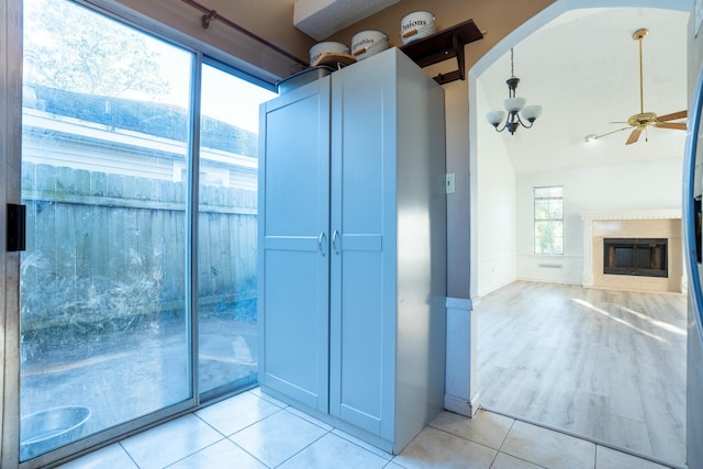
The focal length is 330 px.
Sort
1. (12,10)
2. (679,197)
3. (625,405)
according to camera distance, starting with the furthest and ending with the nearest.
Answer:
(679,197) → (625,405) → (12,10)

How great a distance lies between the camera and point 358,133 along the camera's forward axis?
1709 mm

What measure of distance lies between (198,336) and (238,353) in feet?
1.26

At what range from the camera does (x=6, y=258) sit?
137 cm

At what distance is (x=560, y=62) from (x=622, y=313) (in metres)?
3.70

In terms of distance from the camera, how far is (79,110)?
63.8 inches

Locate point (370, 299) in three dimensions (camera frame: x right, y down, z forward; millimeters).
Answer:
(97, 328, 1650)

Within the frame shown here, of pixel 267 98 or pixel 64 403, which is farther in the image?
pixel 267 98

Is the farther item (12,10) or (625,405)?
(625,405)

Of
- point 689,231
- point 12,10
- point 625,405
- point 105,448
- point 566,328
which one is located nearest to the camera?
point 689,231

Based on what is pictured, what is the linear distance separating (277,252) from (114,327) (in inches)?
37.4

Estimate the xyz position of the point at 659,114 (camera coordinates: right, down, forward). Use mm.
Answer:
(4896, -1902, 5180)

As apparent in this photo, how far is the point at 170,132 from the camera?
1.95 m

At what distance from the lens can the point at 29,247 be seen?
1479 mm

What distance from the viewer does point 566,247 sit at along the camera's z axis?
7340 millimetres

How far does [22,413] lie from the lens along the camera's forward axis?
4.84 feet

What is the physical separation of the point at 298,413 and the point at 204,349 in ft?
2.40

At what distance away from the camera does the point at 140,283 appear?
1833 millimetres

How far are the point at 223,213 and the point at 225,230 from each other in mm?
114

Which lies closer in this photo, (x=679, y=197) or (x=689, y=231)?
(x=689, y=231)

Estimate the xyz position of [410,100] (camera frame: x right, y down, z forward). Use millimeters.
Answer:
(303, -690, 1679)

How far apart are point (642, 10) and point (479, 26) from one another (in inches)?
136

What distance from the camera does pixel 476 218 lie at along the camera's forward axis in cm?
202
